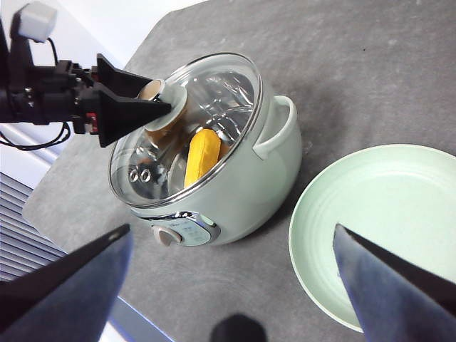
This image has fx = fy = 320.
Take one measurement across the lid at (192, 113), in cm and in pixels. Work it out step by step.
Actual size ≈ 23.6 cm
Endpoints: (127, 203), (235, 54)
Size in pixels = √((235 − 127)² + (203 − 54)²) = 184 px
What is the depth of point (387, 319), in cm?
9.6
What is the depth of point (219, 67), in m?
0.45
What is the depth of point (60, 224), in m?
0.73
